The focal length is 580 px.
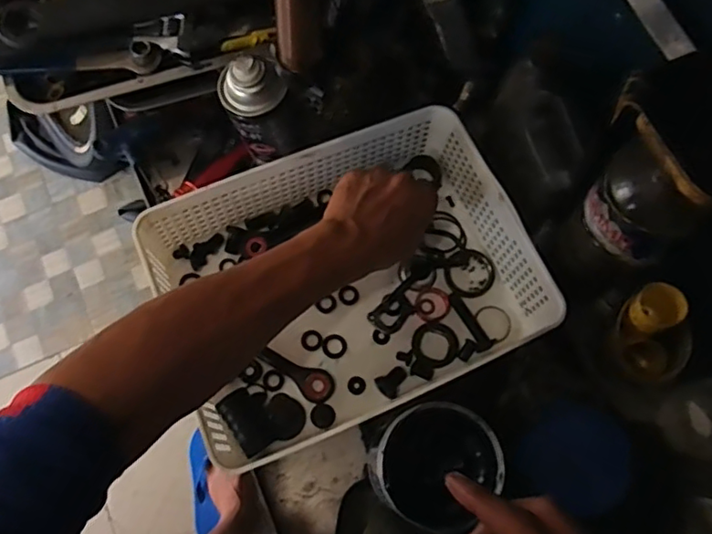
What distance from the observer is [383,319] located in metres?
0.576

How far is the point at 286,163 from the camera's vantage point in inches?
21.73

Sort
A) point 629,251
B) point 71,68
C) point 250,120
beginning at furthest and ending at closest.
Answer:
1. point 71,68
2. point 250,120
3. point 629,251

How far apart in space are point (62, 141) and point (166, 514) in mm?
1019

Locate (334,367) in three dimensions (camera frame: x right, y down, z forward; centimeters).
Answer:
(-2.1, 9.7, 56.2)

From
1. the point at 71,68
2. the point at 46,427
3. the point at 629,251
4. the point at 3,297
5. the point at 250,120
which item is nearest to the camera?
the point at 46,427

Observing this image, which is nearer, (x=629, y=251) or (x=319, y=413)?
(x=629, y=251)

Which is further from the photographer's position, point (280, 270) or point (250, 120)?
point (250, 120)

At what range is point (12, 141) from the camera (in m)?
1.610

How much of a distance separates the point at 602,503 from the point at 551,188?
0.291m

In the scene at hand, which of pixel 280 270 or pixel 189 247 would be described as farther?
pixel 189 247

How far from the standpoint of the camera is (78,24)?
1.864 feet

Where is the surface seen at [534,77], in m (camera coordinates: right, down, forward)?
(0.150, -0.160, 0.493)

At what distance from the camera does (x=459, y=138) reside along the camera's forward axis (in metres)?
0.577

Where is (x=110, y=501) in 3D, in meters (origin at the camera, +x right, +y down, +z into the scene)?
(-0.563, 0.539, 1.320)

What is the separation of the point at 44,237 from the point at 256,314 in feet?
4.509

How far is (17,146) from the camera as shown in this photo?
1614mm

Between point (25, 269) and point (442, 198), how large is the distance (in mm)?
1285

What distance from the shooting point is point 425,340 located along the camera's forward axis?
1.876ft

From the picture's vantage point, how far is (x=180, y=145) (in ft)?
2.157

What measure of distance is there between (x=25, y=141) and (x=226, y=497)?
1119 millimetres

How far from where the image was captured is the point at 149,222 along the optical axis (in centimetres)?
52.5

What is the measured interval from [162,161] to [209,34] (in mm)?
149
